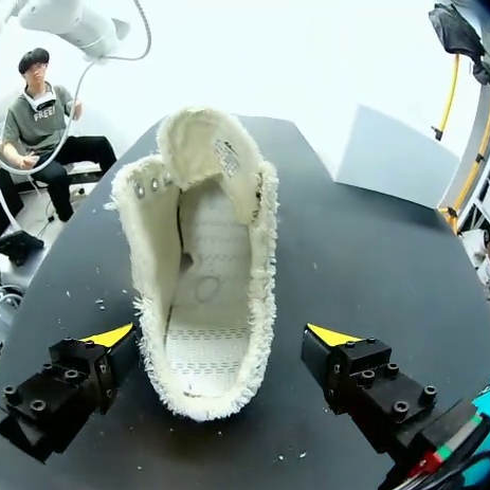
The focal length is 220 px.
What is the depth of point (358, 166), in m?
0.298
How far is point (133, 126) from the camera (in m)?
1.383
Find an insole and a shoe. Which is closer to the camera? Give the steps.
Insole: at (207, 330), depth ≈ 14.7 cm
Shoe: at (196, 203), depth ≈ 17.9 cm
Comparison: 14.7 < 17.9
Closer to the camera: insole
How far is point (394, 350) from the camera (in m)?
0.142
